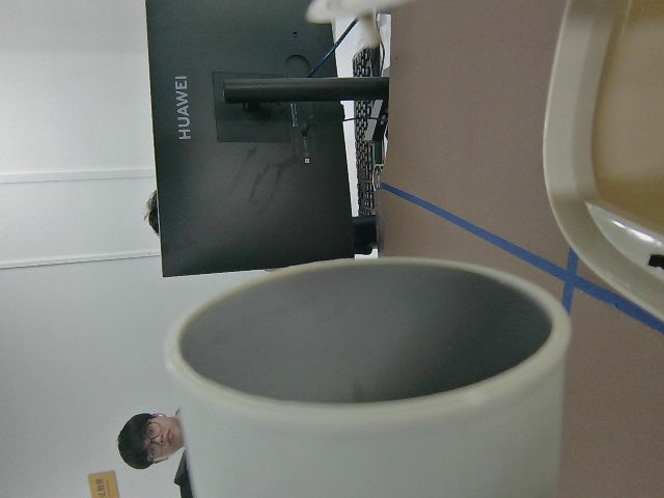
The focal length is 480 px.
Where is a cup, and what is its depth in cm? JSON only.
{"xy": [384, 378], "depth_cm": 13.9}
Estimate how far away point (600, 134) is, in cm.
18.2
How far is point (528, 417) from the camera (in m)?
0.089
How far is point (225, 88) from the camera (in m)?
0.721
